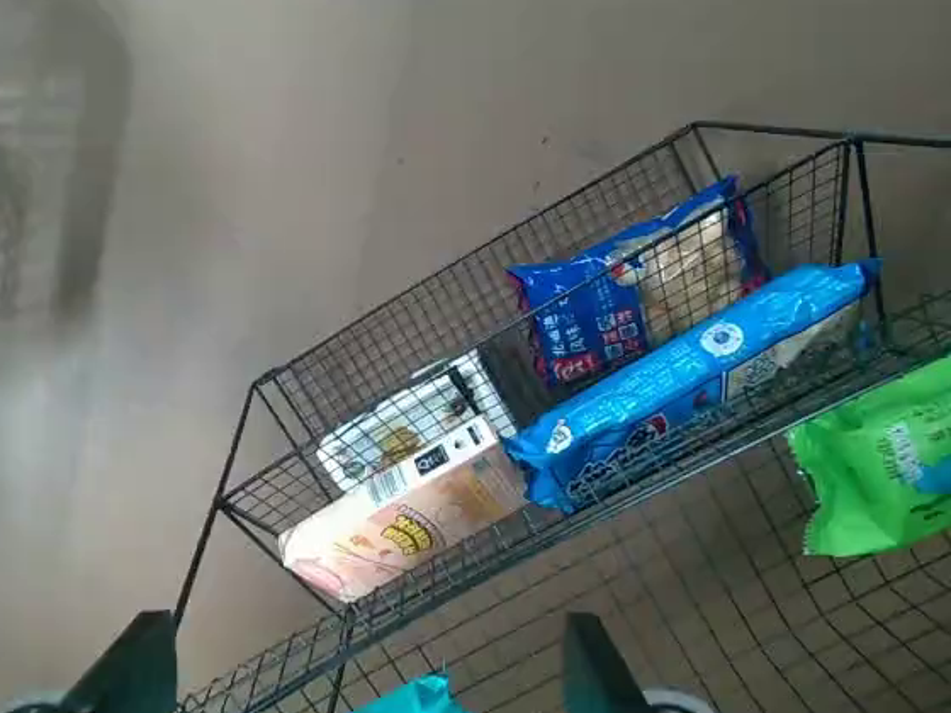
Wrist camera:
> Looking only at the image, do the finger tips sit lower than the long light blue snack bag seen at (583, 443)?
Yes
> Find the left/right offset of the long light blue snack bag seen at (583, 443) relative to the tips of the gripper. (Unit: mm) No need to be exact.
110 millimeters to the right
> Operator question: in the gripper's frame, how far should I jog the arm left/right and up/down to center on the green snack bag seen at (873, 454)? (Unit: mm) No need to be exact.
147 millimeters to the right, 30 millimeters up
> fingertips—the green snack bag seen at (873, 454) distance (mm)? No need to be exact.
About 157 millimeters
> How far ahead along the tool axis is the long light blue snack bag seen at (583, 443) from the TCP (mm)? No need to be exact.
About 233 millimeters
